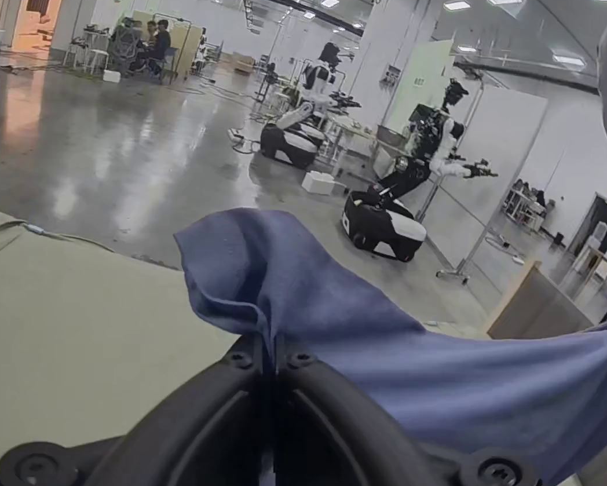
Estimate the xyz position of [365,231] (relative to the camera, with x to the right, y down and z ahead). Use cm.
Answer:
(49.4, -8.5, 258.8)

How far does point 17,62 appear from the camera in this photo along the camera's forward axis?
135.89 inches

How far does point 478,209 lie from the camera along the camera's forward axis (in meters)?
2.77

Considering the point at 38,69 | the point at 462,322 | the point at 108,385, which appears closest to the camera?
the point at 108,385

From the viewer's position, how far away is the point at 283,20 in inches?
247.78

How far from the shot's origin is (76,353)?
542 mm

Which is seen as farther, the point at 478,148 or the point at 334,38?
the point at 334,38

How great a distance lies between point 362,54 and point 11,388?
6.31 meters

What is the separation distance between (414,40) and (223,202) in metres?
5.06

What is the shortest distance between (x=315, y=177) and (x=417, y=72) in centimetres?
200.8

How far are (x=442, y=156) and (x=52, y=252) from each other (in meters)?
2.45

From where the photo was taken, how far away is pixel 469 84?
309.4 cm

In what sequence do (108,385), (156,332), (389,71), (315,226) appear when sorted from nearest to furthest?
(108,385) < (156,332) < (315,226) < (389,71)

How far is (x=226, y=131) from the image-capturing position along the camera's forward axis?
4179 millimetres

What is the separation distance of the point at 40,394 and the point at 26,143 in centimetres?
245.9

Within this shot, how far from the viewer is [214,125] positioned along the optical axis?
4246mm

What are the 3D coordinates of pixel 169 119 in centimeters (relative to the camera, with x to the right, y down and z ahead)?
(-171.5, -157.1, 376.8)

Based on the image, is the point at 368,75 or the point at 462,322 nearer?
the point at 462,322

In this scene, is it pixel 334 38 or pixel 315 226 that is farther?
pixel 334 38

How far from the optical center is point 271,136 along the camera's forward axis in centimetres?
373.6

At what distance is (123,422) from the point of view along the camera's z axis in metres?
0.48

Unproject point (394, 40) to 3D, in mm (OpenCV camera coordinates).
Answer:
(1759, -3599, 5094)

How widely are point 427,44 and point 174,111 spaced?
360.5 cm
